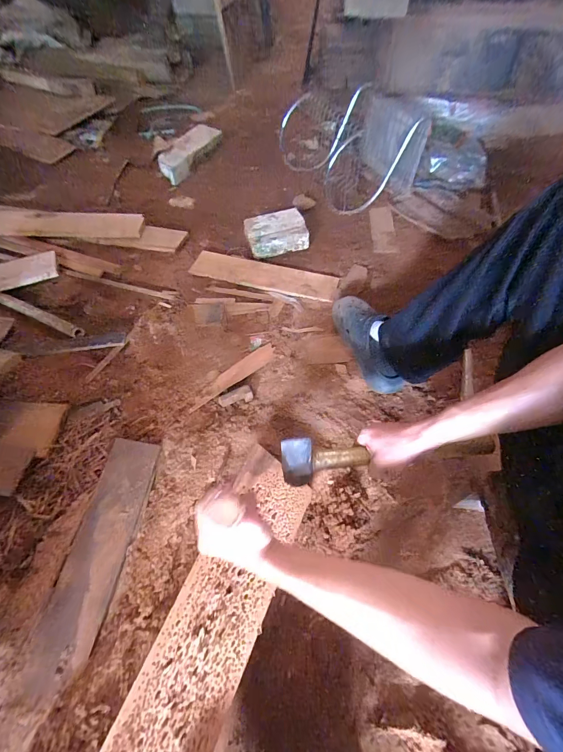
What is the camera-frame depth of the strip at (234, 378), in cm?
74.9
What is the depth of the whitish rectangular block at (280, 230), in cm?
97.6
